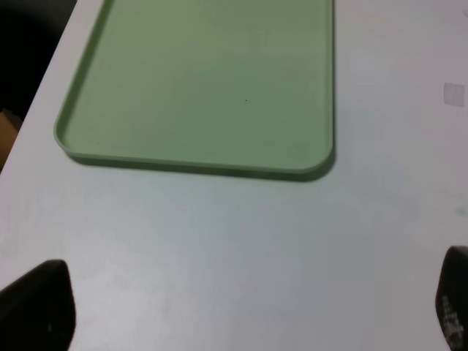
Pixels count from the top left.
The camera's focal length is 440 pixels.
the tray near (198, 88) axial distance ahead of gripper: 35.2 cm.
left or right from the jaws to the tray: Left.
